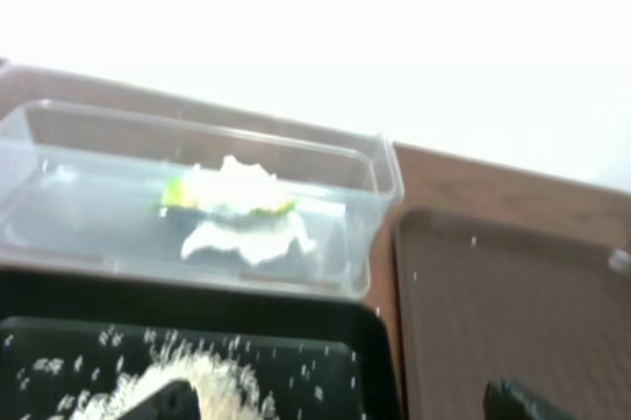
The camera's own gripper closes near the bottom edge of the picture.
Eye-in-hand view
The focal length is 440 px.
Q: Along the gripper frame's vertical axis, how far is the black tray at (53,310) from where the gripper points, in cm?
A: down: 9.7 cm
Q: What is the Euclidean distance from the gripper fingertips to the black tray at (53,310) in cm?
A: 27.7 cm
